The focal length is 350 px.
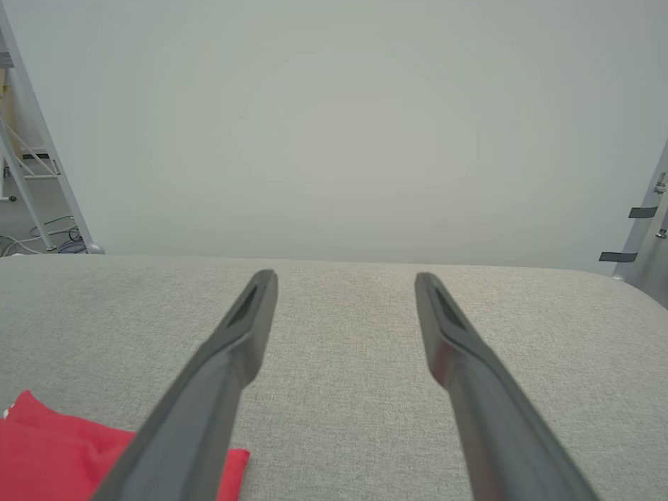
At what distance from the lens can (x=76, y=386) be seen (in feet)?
1.02

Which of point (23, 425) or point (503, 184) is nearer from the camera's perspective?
point (23, 425)

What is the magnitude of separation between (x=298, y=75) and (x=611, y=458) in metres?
0.62

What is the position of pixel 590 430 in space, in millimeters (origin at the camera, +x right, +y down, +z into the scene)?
(200, 141, 265)

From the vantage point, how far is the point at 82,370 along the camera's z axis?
0.33 m

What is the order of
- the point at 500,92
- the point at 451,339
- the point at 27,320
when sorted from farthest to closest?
the point at 500,92, the point at 27,320, the point at 451,339

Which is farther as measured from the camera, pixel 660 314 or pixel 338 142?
pixel 338 142

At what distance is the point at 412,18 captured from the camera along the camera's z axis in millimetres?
518

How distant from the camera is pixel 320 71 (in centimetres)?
57.5

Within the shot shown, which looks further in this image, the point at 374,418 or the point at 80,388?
the point at 80,388

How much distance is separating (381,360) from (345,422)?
0.241 feet

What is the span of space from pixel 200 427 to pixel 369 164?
0.62m

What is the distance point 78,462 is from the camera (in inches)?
9.21

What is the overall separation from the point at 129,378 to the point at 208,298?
0.422 ft

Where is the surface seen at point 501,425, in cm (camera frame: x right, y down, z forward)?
(3.0, 3.2, 6.2)

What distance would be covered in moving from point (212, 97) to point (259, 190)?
0.624 feet

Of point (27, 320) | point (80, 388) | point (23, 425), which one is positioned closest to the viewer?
point (23, 425)

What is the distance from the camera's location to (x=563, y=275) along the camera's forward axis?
0.48m

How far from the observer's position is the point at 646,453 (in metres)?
0.25

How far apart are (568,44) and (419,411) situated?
22.19 inches

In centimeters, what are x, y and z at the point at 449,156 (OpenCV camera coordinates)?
(20.5, -16.6, 61.1)

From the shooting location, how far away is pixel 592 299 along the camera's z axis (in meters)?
0.42

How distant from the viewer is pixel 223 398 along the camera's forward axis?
0.07 meters
